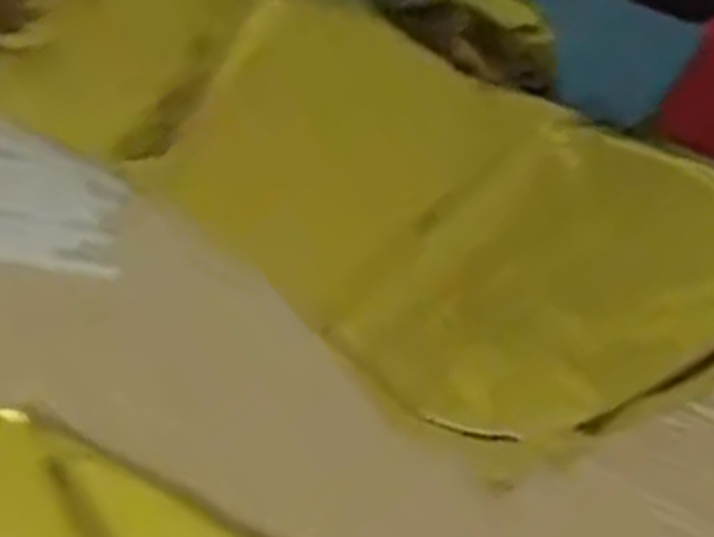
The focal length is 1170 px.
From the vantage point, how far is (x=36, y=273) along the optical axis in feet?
1.521

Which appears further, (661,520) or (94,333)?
(94,333)

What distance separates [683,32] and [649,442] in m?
0.271

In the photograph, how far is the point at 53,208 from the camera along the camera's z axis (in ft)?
1.568

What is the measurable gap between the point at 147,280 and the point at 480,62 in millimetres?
203

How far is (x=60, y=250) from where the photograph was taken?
468mm

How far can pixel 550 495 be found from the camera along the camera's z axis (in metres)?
0.388

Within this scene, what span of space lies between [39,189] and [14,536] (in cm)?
15.5

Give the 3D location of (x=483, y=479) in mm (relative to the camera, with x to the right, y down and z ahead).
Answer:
(43, 72, 397)

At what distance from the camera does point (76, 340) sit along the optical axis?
0.453m

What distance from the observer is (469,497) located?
0.397 metres

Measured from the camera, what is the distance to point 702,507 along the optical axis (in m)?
0.379

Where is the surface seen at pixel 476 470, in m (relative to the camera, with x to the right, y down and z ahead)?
(0.041, 0.070, 0.399)

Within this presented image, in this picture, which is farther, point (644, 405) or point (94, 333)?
point (94, 333)

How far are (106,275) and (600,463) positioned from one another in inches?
7.98

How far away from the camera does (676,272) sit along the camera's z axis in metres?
0.423

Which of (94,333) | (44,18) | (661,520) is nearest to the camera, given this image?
(661,520)

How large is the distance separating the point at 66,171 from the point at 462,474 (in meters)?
0.211

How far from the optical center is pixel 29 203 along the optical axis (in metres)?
0.479

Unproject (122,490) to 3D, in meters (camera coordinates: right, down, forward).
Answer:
(-0.077, 0.074, 0.392)

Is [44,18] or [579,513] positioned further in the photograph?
[44,18]

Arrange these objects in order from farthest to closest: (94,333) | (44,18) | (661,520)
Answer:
(44,18) → (94,333) → (661,520)

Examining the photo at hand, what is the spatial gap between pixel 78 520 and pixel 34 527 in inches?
0.56
